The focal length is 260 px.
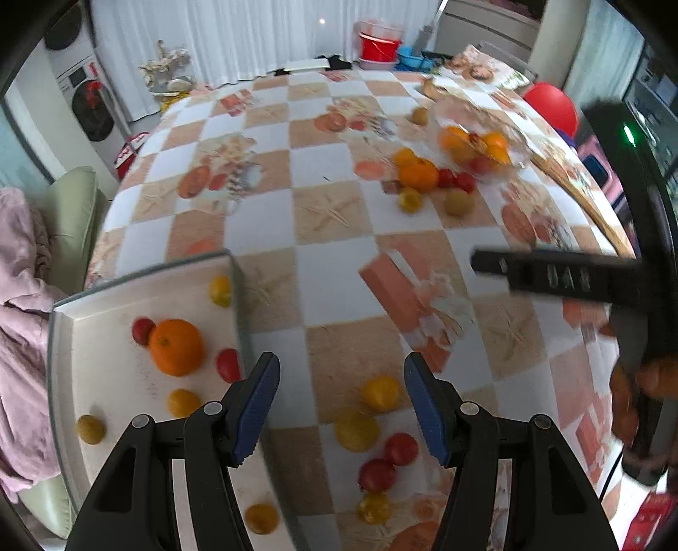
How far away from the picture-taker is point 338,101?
300 millimetres

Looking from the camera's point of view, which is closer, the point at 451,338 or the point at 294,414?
the point at 294,414

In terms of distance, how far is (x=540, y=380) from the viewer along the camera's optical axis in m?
0.15

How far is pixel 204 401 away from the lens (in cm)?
14.7

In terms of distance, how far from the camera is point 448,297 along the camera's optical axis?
7.26 inches

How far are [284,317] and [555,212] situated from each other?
0.32 m

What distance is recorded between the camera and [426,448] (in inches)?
5.56

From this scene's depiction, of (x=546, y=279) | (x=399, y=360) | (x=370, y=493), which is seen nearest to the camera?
(x=546, y=279)

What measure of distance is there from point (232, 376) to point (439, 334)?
141mm

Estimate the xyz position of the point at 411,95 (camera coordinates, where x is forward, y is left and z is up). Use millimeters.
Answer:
(318, -110, 307)

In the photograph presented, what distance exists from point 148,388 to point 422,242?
0.800 feet

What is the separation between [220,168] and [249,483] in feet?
0.95

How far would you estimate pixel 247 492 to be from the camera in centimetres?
12.4

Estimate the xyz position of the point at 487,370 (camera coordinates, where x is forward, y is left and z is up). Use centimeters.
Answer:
(16.2, -10.6, -5.8)

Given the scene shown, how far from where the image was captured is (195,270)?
16.6cm

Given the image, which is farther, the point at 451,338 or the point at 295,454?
the point at 451,338

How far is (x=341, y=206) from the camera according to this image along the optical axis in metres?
0.22
